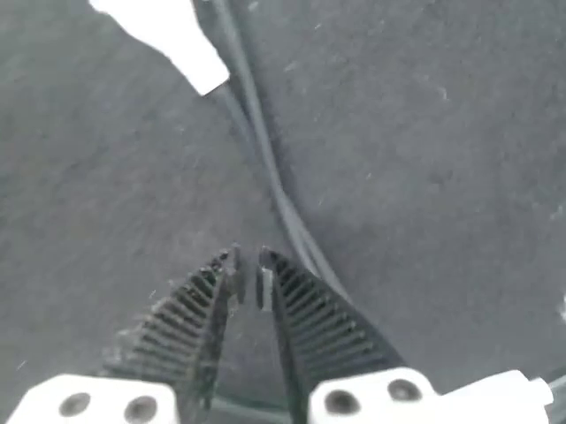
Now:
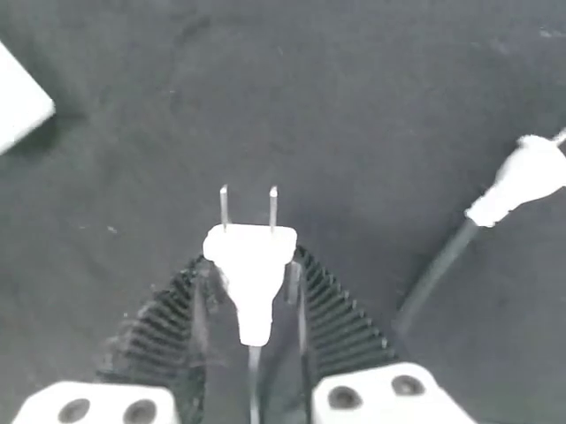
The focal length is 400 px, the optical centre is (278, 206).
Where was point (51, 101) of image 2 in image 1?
out of view
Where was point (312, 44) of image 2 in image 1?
out of view
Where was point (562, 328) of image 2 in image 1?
hidden
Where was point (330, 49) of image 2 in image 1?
out of view
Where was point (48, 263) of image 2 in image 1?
out of view
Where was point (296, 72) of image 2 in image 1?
out of view
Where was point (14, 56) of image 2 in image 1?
out of view
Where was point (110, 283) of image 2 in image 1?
out of view
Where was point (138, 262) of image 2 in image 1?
out of view
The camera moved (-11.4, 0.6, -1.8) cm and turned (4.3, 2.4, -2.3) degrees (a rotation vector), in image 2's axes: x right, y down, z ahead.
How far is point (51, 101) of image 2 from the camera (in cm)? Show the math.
Same point in image 1: out of view, so can't triangulate
Depth ≈ 14.0 cm
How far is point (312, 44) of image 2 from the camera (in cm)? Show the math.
Same point in image 1: out of view, so can't triangulate
Depth ≈ 14.2 cm
